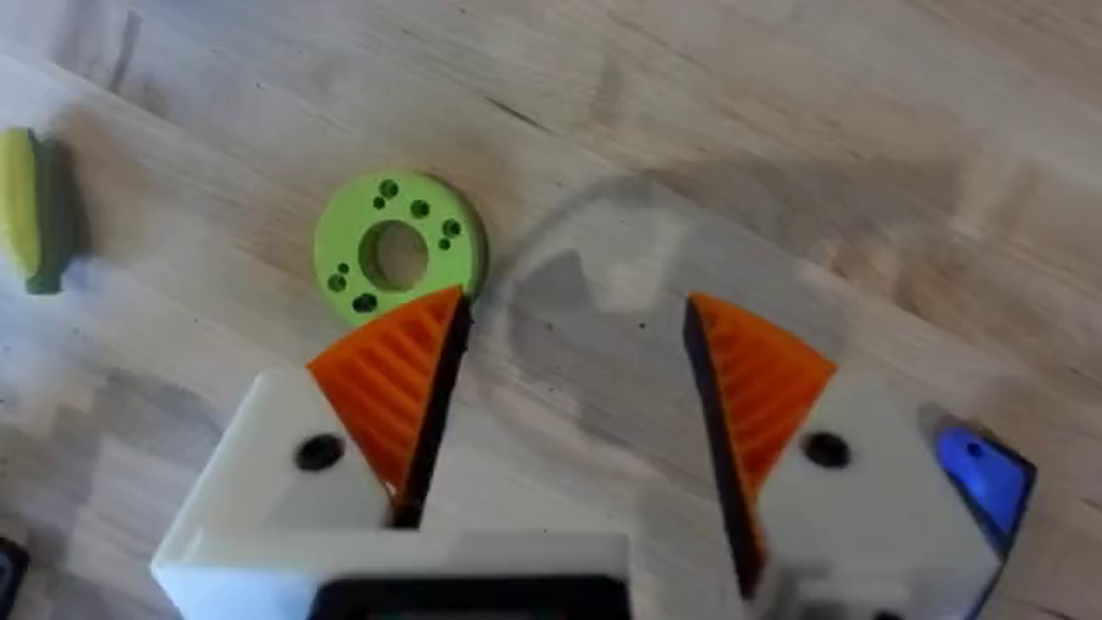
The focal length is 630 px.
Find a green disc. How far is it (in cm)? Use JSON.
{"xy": [396, 197], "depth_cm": 32.4}
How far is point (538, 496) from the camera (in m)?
0.355
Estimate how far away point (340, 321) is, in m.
0.356
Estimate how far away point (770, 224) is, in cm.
32.5
